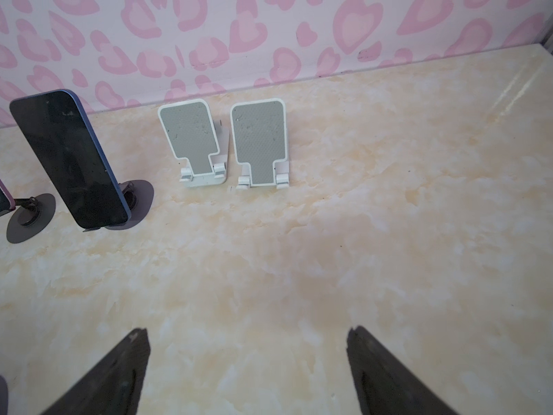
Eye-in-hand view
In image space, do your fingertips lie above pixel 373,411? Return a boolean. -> True.
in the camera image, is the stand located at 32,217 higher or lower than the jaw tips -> In the camera image, the stand located at 32,217 appears higher than the jaw tips.
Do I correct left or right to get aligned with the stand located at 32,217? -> For alignment with the stand located at 32,217, the direction of travel is left.
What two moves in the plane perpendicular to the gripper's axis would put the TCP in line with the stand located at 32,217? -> The in-plane displacement from the gripper axis to the stand located at 32,217 amounts to 33.6 centimeters left and 9.0 centimeters down.
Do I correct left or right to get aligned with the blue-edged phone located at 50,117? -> For alignment with the blue-edged phone located at 50,117, the direction of travel is left.
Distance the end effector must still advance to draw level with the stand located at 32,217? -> To be level with the stand located at 32,217, the gripper must still advance 26.6 centimeters.
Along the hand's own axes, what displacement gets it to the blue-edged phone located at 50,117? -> Using the gripper's own axes, the move from the fingertips to the blue-edged phone located at 50,117 is 19.5 centimeters left, 5.9 centimeters up and 19.0 centimeters forward.
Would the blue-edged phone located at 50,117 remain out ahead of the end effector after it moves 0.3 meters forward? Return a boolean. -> False
